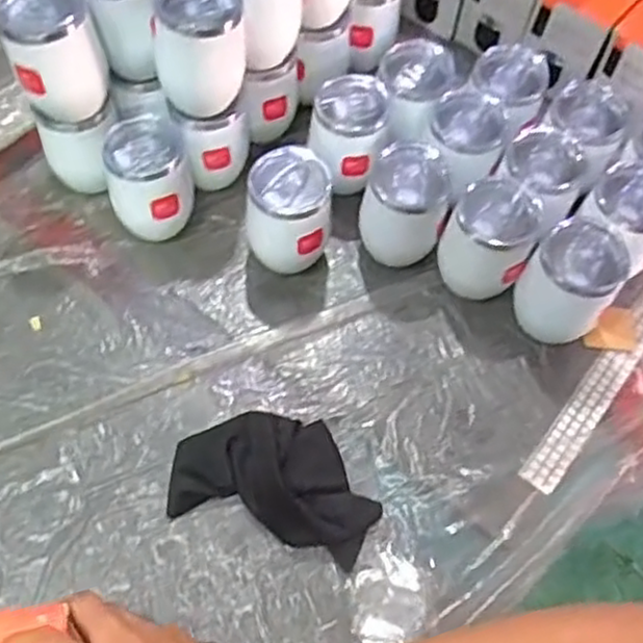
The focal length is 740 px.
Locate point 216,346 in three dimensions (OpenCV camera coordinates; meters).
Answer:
(-0.105, 0.026, 0.744)

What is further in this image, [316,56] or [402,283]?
[316,56]

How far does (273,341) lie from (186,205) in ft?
0.564

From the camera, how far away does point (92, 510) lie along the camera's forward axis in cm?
66.1

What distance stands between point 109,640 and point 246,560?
0.627 feet

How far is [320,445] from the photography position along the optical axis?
689mm

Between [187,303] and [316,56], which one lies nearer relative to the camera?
[187,303]

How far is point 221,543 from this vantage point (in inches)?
25.71

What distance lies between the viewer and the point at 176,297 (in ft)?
2.545

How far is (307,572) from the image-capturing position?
2.116 feet

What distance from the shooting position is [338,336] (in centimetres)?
75.4

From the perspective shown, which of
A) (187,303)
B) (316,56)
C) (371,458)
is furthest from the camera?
(316,56)

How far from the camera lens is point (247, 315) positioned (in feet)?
2.504

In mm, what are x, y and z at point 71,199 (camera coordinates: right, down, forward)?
(-283, -138, 830)

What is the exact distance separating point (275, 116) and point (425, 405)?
361 mm

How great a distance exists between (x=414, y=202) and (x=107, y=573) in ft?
1.430

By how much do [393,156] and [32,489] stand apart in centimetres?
46.2

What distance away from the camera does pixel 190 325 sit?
2.488 ft

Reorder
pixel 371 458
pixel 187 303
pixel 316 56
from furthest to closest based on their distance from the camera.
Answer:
pixel 316 56
pixel 187 303
pixel 371 458

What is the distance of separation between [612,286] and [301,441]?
325mm

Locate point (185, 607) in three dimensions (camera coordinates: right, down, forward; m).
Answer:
(-0.114, 0.240, 0.628)

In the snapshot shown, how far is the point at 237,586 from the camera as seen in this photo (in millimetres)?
638
